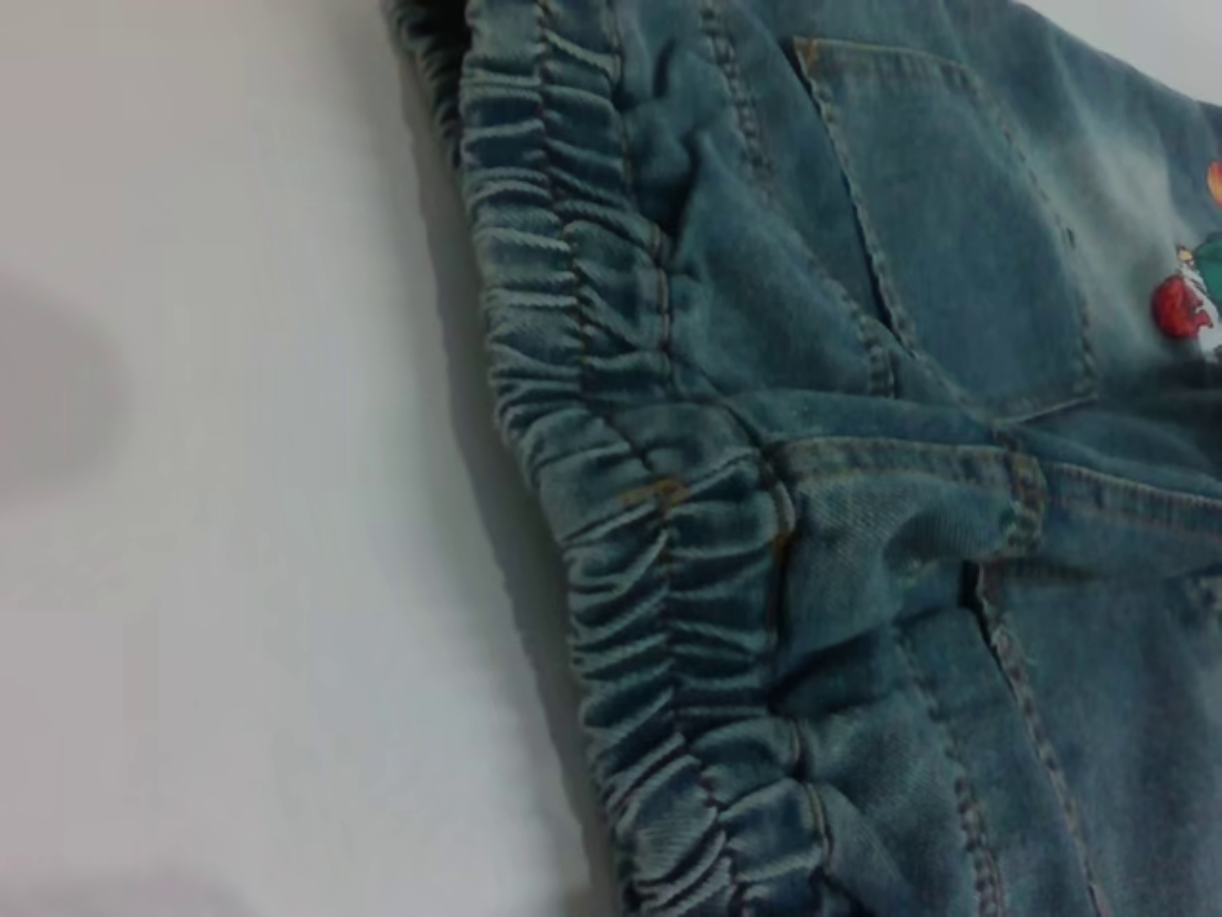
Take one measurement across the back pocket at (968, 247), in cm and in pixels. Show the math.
Actual size ≈ 12.4 cm
Edge pixels: (901, 50), (1026, 415)
Size in pixels = sqrt((1026 - 901)^2 + (415 - 50)^2) = 386 px
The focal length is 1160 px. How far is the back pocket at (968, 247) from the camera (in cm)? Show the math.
Depth = focal length * actual size / size in pixels = 1160 * 12.4 / 386 = 37.3 cm
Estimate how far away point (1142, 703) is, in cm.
33.5
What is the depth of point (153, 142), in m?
0.223
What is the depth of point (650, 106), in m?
0.286
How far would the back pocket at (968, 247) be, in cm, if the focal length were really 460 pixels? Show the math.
Depth = focal length * actual size / size in pixels = 460 * 12.4 / 386 = 14.8 cm
